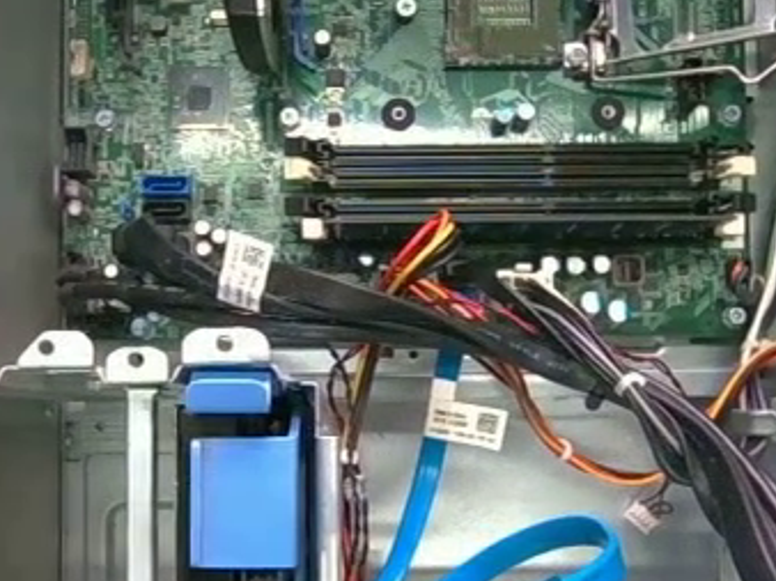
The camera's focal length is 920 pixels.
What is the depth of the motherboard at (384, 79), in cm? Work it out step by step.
Real span ≈ 24.1 cm
Opposite edges: (66, 75), (746, 85)
Span in pixels = sqrt((746 - 66)^2 + (85 - 75)^2) = 680 px
Distance = focal length * real span / span in pixels = 920 * 24.1 / 680 = 32.6 cm
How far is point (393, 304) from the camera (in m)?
0.249
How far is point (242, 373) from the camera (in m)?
0.185
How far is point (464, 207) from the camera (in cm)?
31.1
